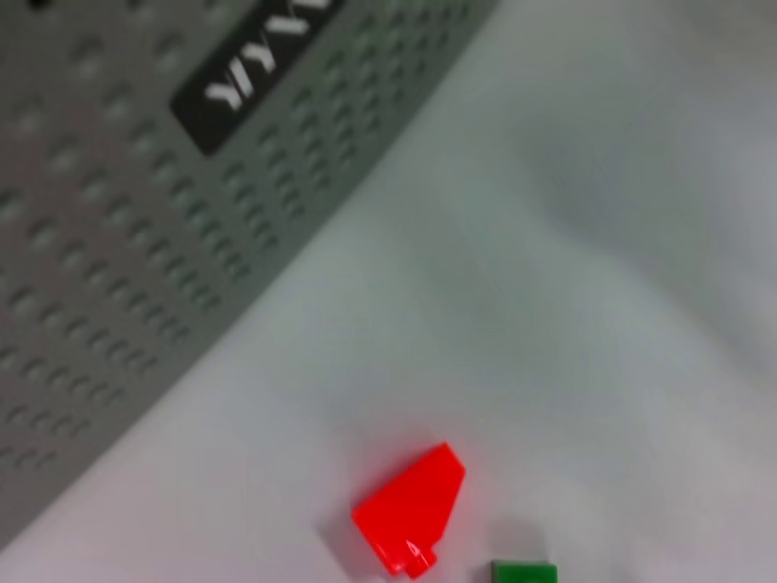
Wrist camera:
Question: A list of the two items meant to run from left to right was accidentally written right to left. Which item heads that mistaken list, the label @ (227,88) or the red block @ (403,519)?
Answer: the red block

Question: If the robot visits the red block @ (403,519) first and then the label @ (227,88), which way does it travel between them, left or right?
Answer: left

